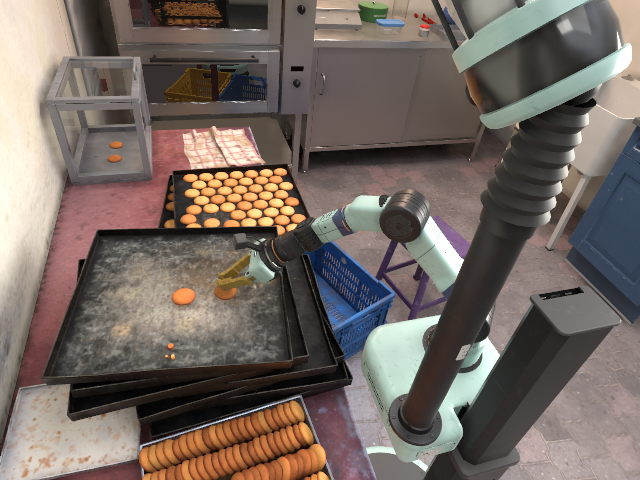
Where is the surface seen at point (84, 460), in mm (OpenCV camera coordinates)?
(-433, 405, 813)

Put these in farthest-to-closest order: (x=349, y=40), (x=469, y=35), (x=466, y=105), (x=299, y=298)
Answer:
(x=466, y=105) > (x=349, y=40) > (x=299, y=298) > (x=469, y=35)

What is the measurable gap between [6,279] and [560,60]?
1061 mm

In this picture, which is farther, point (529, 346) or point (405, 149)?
point (405, 149)

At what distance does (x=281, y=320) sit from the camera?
915 mm

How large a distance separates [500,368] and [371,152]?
2.89 metres

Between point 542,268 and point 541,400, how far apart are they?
2.11 meters

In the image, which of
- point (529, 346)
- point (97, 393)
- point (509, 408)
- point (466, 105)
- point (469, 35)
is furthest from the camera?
point (466, 105)

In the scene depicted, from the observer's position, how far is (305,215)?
55.36 inches

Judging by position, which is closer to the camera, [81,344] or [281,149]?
[81,344]

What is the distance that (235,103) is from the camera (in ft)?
7.81

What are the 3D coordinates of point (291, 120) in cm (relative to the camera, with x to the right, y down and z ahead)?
(-20.8, -87.1, 322.4)

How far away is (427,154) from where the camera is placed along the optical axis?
3.48m

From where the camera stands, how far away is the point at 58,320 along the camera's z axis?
3.433 feet

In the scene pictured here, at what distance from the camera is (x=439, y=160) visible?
3.42 metres

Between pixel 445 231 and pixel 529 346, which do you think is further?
pixel 445 231

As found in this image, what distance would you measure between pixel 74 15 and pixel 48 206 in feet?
3.70

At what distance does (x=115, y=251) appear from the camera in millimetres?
1023

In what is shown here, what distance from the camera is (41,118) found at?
4.257 feet

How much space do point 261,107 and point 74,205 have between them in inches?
51.40

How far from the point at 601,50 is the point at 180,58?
2.11 m

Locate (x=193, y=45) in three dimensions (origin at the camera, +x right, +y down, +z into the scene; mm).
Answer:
(-621, -954, 2170)

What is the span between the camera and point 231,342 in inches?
33.95
